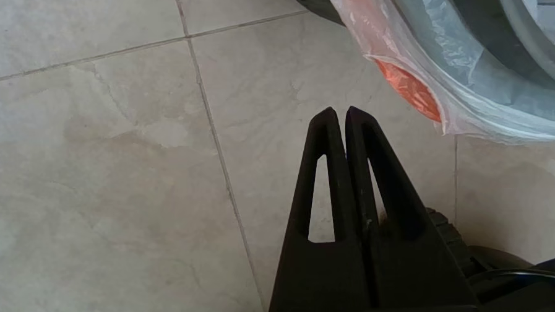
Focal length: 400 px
Q1. Less than 70 centimeters from the camera: is that where pixel x=69, y=109 is?
[A] Yes
[B] No
A1. [A]

Q2. Less than 20 centimeters from the camera: is that where pixel x=28, y=187 is?
[A] Yes
[B] No
A2. [B]

Q3. Less than 20 centimeters from the camera: is that where pixel x=72, y=142 is?
[A] Yes
[B] No
A3. [B]

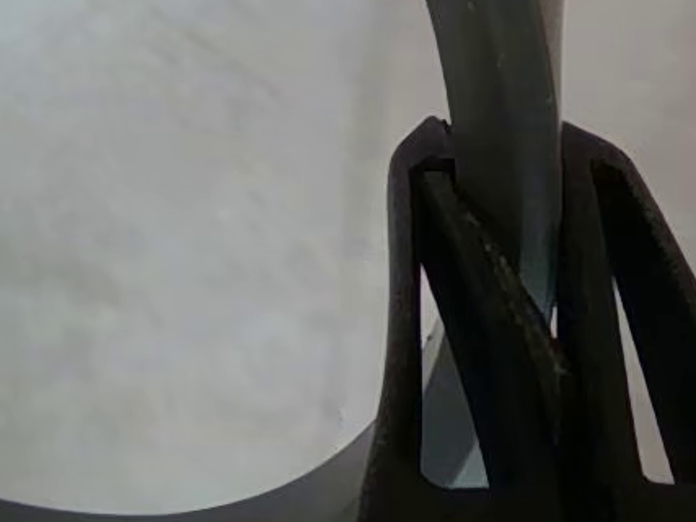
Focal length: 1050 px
Q4. Less than 20 centimeters from the camera: is that where pixel x=269, y=297 is?
[A] Yes
[B] No
A4. [B]

Q5. Less than 20 centimeters from the camera: is that where pixel x=62, y=488 is?
[A] Yes
[B] No
A5. [B]

Q6. Less than 50 centimeters from the camera: is that where pixel x=100, y=129 is?
[A] Yes
[B] No
A6. [A]

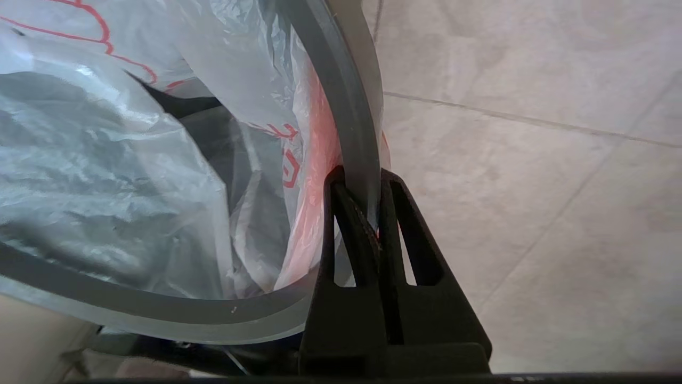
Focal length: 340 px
Q7. Less than 20 centimeters from the camera: is that where pixel x=551, y=134 is?
[A] No
[B] Yes
A7. [A]

Q8. Less than 110 centimeters from the camera: is that where pixel x=437, y=200 is?
[A] No
[B] Yes
A8. [B]

Q9. Less than 19 centimeters from the camera: is that where pixel x=431, y=146 is?
[A] Yes
[B] No
A9. [B]

